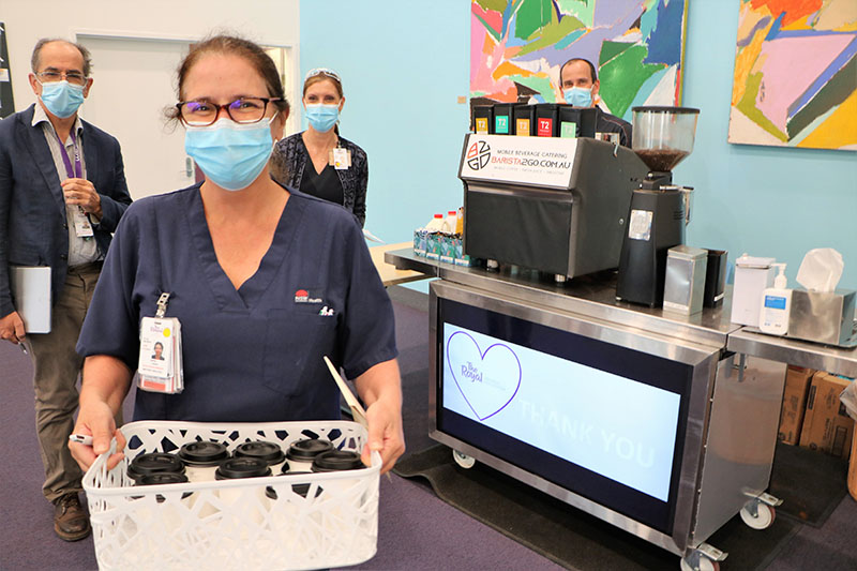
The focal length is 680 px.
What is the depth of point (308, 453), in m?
1.083
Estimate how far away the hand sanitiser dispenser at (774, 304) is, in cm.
189.2
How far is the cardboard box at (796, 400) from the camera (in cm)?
318.8
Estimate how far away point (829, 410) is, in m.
3.084
